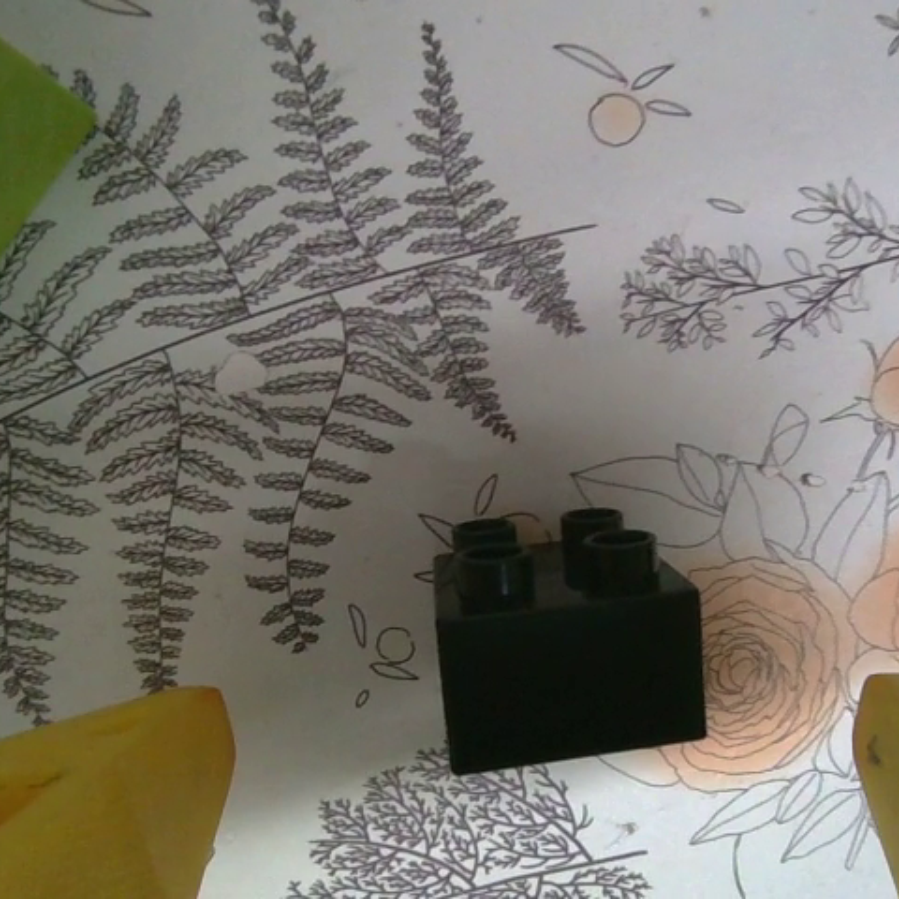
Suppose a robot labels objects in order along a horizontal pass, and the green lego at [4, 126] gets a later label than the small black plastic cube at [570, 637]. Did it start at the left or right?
Right.
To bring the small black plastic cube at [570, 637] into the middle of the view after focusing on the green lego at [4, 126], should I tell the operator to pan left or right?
Right.
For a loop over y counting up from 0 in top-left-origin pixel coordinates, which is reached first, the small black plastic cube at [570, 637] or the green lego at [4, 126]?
The green lego.
